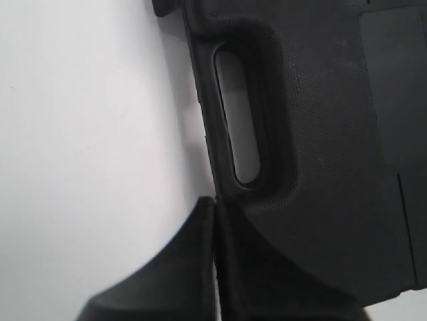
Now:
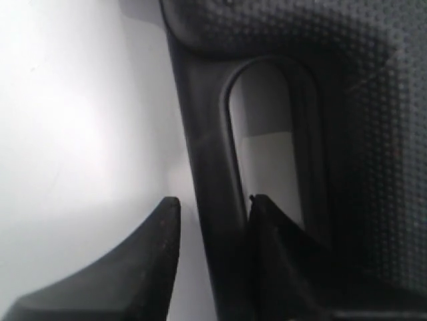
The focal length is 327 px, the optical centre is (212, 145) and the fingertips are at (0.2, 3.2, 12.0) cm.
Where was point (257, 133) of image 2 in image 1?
[230, 90]
